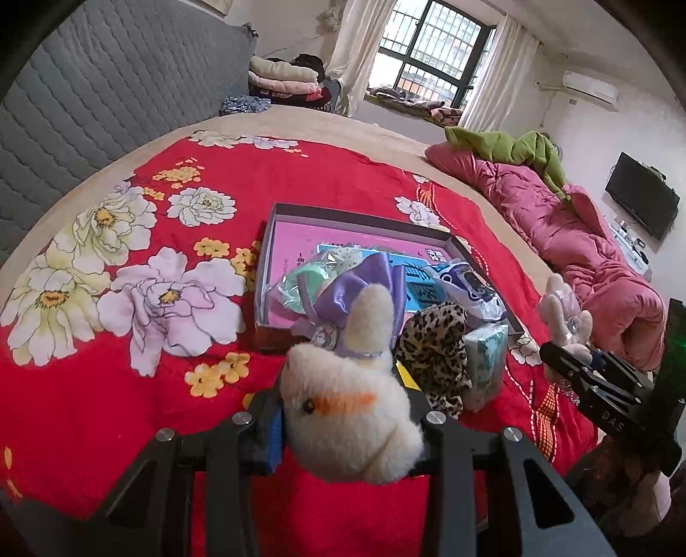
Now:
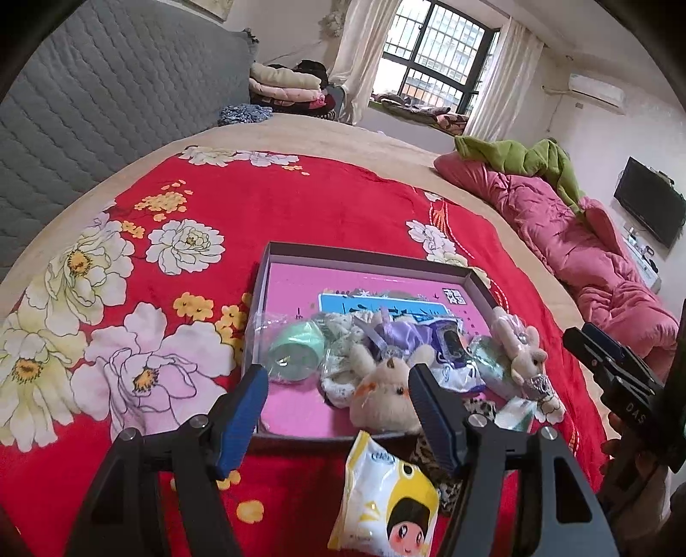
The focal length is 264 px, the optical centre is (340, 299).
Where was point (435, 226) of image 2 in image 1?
[421, 202]
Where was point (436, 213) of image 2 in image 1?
[422, 192]
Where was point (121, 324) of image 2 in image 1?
[145, 263]
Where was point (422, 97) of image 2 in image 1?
[417, 92]
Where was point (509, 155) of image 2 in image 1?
[496, 145]
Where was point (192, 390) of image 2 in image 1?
[211, 303]
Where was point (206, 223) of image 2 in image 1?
[219, 191]
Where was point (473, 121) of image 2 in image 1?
[467, 115]
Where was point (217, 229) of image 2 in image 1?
[229, 195]
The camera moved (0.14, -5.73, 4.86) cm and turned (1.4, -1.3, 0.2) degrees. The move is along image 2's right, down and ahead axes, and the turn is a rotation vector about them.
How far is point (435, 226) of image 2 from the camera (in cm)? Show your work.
Match in image 1: (421, 202)
Lens distortion: too large to triangulate
Estimated depth ≈ 50.7 cm
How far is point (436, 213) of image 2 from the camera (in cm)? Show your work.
Match in image 1: (422, 192)
Lens distortion: too large to triangulate
Estimated depth ≈ 55.2 cm
